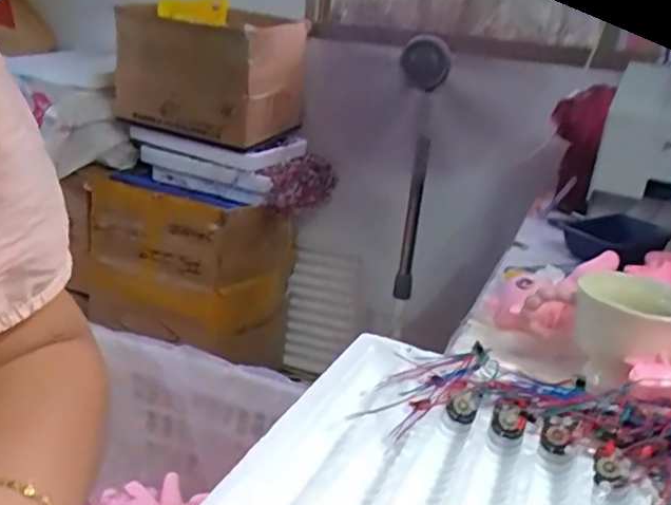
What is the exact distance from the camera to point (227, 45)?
1357 millimetres

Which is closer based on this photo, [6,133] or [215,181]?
[6,133]

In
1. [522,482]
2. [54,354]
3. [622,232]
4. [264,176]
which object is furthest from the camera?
[264,176]

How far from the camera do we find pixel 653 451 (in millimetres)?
383

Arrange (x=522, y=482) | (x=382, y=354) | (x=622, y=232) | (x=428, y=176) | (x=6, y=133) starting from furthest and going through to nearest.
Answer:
(x=428, y=176)
(x=622, y=232)
(x=382, y=354)
(x=522, y=482)
(x=6, y=133)

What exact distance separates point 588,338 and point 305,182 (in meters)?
1.043

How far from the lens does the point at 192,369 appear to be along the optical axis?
1156mm

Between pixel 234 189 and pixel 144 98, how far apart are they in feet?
1.032

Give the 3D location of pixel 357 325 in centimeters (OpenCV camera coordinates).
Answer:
(5.9, 20.0, 176.5)

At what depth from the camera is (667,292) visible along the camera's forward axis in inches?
22.60

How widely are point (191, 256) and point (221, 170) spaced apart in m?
0.210

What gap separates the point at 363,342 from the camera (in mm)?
508

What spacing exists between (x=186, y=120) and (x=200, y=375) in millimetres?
623

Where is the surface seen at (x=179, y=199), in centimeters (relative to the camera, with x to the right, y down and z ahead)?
(-34.7, -11.9, 144.3)

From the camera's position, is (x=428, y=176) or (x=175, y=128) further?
(x=175, y=128)

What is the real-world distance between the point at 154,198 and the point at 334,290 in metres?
0.564

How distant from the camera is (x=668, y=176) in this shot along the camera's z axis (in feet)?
2.769

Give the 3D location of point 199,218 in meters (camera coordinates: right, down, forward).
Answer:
(-0.294, -0.075, 1.404)

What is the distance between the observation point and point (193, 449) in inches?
47.25

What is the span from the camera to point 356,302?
5.733ft

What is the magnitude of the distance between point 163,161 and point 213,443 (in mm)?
698

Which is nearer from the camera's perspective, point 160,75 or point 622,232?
point 622,232

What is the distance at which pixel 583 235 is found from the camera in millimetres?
932
